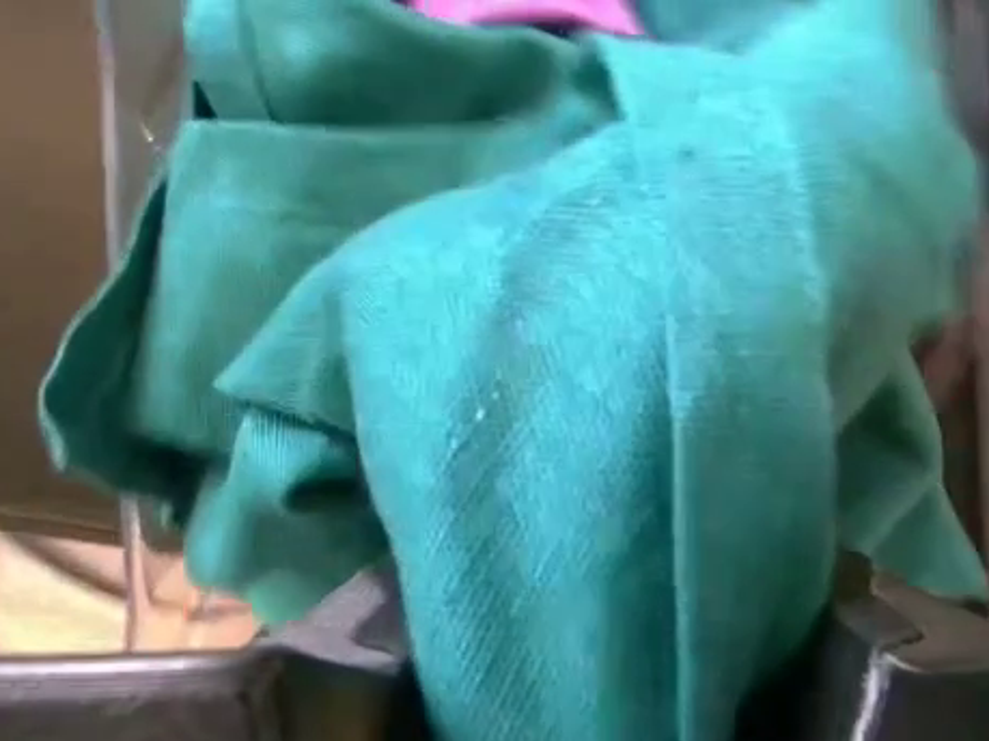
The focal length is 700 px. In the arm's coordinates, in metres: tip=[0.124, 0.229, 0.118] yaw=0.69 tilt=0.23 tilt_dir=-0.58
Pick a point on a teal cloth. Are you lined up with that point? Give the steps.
Teal cloth: at (472, 397)
Where the gripper would land: (542, 229)
Offset right in the picture ≈ -0.019 m
Offset up in the picture ≈ 0.039 m (as if seen from straight overhead; perspective puts the point's pixel below the landing spot)
Picture right, in the arm's axes = (cos(yaw), sin(yaw)) = (cos(0.69), sin(0.69)) = (0.771, 0.637)
Picture up, in the arm's axes = (-sin(yaw), cos(yaw)) = (-0.637, 0.771)
Move = offset right * picture right + offset up * picture up = -0.019 * (0.771, 0.637) + 0.039 * (-0.637, 0.771) = (-0.039, 0.018) m
Target = tip + move = (0.124, 0.229) + (-0.039, 0.018) = (0.085, 0.247) m
Length of the move = sqrt((-0.039)^2 + 0.018^2) = 0.043 m
Lined up (within 0.02 m)? 0.043 >= 0.02, so no
